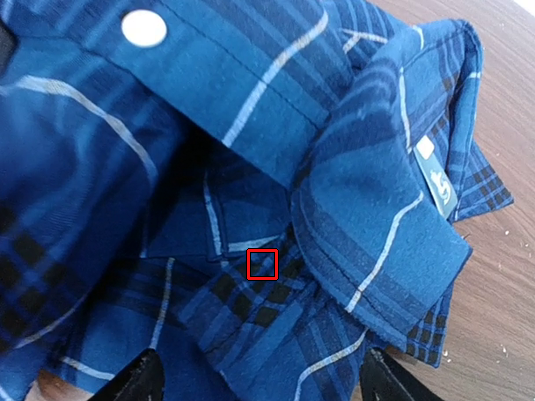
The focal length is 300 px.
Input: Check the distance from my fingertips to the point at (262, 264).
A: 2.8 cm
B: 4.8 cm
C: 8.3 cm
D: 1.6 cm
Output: B: 4.8 cm
